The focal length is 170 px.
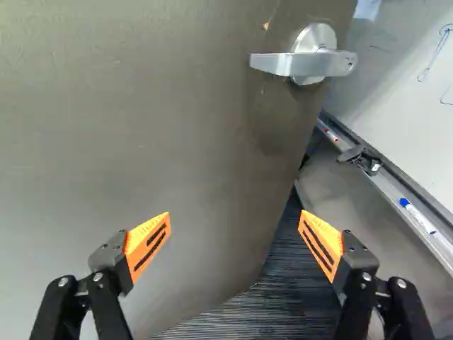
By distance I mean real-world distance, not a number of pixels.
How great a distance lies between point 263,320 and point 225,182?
823 mm

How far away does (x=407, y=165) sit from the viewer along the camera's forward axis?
51.9 centimetres

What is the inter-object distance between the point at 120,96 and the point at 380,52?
906 mm

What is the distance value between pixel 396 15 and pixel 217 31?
786 millimetres

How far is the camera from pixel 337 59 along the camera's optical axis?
20.8 cm

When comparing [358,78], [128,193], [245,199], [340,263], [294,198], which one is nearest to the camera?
[340,263]

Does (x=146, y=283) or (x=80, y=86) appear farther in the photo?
(x=146, y=283)

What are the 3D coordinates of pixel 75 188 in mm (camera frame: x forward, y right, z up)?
(238, -224, -17)

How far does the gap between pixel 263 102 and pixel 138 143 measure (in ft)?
0.662

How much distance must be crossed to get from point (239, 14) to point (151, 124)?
17.1 cm

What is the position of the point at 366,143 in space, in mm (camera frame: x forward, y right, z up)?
(683, 544, 137)

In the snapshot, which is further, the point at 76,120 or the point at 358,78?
the point at 358,78

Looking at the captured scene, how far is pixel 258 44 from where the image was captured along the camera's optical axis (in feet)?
0.736

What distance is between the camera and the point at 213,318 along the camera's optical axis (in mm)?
792

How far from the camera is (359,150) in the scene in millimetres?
644

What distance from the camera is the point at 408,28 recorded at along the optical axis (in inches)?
20.14

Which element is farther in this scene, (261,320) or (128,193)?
(261,320)

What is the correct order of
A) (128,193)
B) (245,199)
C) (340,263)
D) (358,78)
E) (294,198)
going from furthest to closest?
(294,198), (358,78), (245,199), (128,193), (340,263)

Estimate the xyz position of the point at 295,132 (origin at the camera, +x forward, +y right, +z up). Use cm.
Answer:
(34.7, 12.9, 9.1)

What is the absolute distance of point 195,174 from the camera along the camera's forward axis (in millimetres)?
307

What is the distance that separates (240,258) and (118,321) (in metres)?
0.583

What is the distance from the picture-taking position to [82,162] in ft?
0.727

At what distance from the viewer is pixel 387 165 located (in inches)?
22.92
